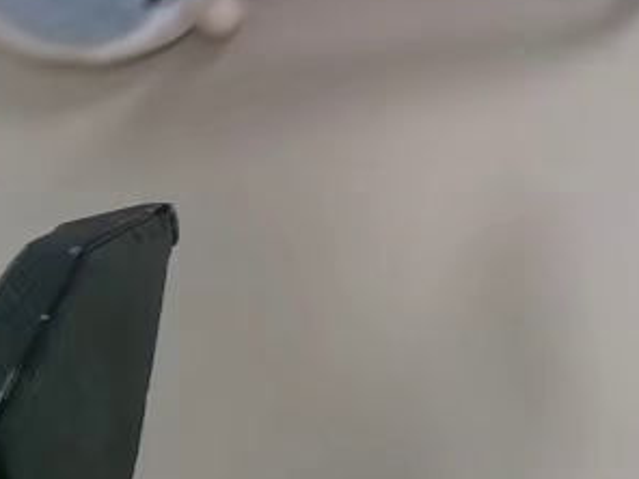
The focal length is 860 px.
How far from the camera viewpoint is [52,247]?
8.0 cm

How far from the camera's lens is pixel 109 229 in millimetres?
87

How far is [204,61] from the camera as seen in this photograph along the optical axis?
0.799 ft

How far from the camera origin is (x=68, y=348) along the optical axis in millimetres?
72

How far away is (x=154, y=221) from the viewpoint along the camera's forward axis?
100 millimetres

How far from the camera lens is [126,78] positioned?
0.247 m
